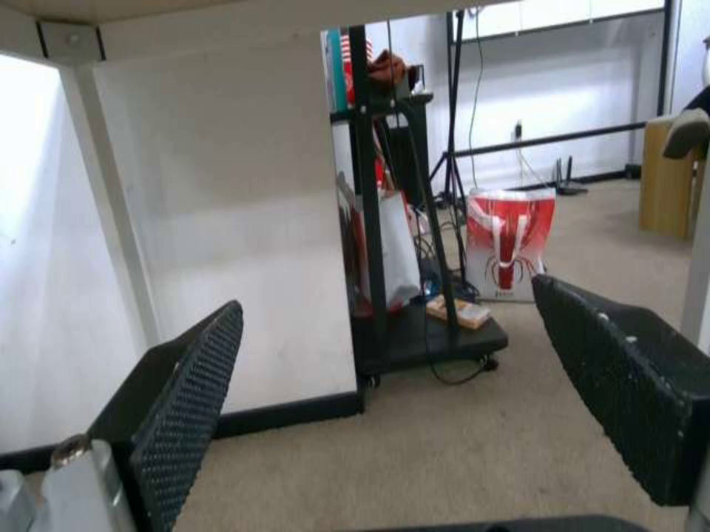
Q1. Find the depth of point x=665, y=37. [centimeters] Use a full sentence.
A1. In camera coordinates, point x=665, y=37 has a depth of 258.5 centimeters.

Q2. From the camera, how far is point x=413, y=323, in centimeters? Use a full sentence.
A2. From the lens, point x=413, y=323 is about 111.5 centimeters away.

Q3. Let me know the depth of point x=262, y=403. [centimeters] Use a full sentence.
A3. The depth of point x=262, y=403 is 90.8 centimeters.

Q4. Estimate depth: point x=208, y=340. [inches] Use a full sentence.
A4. From where the picture was taken, point x=208, y=340 is about 3.7 inches away.

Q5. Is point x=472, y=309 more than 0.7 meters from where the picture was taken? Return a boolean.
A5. True

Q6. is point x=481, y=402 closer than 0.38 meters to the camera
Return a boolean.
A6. False

